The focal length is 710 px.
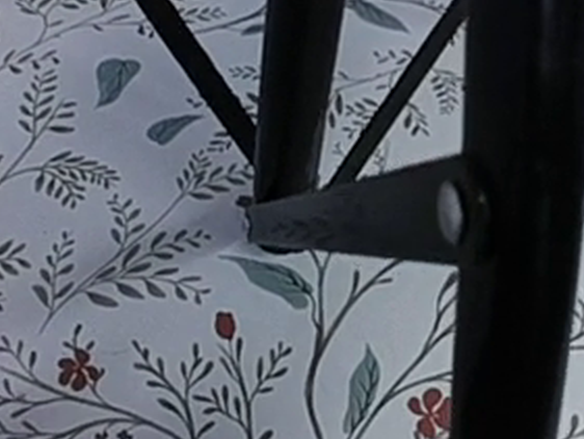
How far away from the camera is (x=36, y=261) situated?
227mm

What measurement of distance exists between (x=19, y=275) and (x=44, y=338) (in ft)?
0.08

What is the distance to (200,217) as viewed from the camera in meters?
0.24

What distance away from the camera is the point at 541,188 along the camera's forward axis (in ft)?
0.20

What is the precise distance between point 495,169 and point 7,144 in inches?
9.23

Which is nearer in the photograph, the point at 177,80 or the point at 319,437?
the point at 319,437

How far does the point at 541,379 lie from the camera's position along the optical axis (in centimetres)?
6.8

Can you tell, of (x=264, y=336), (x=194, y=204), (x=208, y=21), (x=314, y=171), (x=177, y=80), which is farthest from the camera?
(x=208, y=21)

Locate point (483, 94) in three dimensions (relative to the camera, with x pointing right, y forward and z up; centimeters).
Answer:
(1.8, 6.3, 1.2)

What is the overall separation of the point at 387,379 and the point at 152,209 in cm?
9.9

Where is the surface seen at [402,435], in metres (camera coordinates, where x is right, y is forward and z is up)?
(0.031, 0.198, -0.063)

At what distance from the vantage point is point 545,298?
0.07 m

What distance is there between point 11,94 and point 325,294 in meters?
0.15

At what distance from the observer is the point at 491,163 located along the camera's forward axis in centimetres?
6.4

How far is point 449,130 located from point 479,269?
225 millimetres

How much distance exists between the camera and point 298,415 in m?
0.20

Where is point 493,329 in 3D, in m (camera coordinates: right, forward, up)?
(0.020, 0.068, -0.011)

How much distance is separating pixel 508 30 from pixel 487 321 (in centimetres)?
2.8

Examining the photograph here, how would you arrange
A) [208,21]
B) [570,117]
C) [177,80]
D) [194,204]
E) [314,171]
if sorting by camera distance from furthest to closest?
[208,21]
[177,80]
[194,204]
[314,171]
[570,117]

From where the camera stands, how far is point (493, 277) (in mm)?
66

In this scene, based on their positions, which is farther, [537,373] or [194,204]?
[194,204]

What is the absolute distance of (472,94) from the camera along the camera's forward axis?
0.213ft
